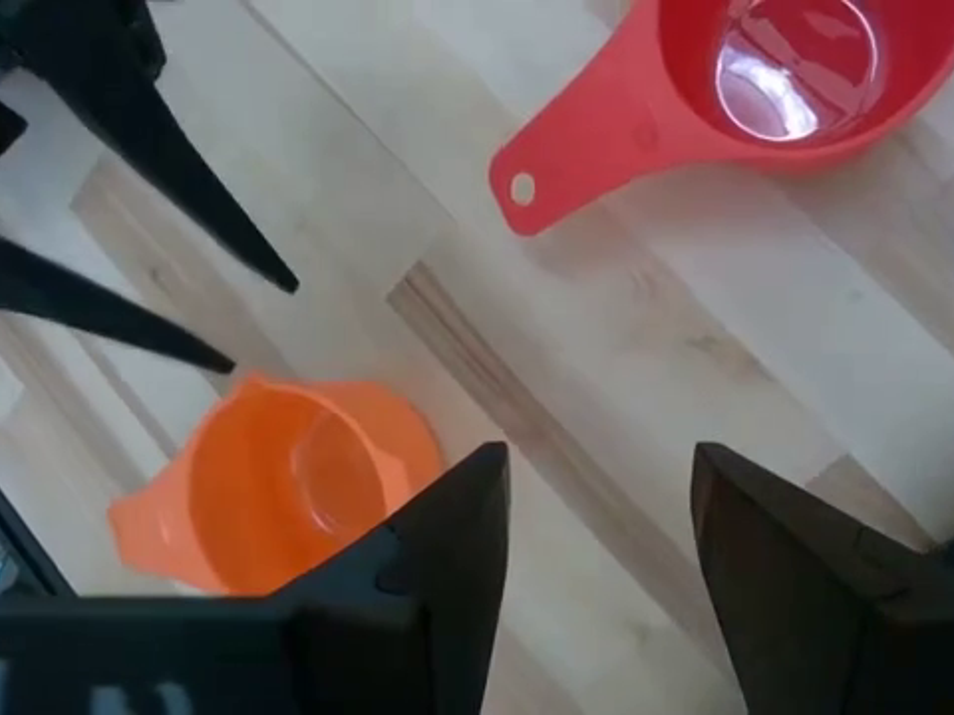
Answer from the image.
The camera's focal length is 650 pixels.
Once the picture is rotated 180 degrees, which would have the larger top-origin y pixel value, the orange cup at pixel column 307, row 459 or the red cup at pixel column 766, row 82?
the red cup
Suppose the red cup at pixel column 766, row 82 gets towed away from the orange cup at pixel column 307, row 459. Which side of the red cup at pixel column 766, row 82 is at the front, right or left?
right
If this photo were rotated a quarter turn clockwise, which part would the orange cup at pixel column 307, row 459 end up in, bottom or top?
top
